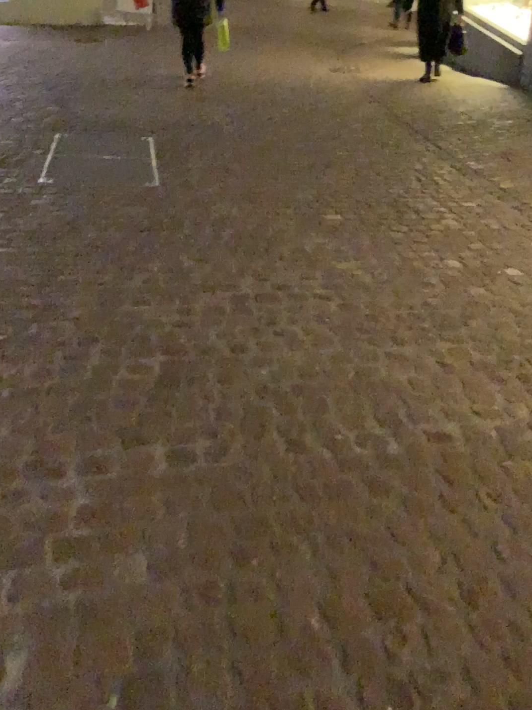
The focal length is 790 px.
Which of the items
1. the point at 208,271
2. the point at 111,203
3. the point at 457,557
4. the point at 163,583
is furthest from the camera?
the point at 111,203

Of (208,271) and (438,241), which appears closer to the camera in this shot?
(208,271)

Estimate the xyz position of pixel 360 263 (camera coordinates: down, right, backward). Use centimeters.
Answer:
(-41, 42, -349)

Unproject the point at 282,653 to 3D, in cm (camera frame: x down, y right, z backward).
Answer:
(59, 3, -155)

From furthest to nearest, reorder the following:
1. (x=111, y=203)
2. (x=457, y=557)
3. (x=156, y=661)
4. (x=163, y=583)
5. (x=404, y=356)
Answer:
(x=111, y=203) > (x=404, y=356) > (x=457, y=557) > (x=163, y=583) > (x=156, y=661)

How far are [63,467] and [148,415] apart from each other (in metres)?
0.33

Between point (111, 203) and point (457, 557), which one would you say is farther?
point (111, 203)

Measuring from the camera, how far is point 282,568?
176cm

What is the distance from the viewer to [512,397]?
251cm

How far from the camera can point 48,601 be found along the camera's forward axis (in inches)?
64.9

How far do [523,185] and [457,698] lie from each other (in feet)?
13.0

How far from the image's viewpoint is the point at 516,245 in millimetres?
3882

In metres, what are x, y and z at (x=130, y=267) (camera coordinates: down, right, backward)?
(-0.37, -0.57, -3.32)

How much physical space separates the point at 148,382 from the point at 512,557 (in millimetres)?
1211

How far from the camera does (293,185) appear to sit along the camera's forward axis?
4537 millimetres

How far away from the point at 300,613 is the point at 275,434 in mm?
691

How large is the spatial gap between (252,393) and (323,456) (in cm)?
38

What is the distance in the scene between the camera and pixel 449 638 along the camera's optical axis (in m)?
1.61

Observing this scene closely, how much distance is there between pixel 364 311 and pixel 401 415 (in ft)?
2.42

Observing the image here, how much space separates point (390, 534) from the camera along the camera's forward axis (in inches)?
74.3

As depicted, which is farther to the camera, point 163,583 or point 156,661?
point 163,583

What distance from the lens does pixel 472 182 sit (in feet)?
15.9

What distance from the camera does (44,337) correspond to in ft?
8.88
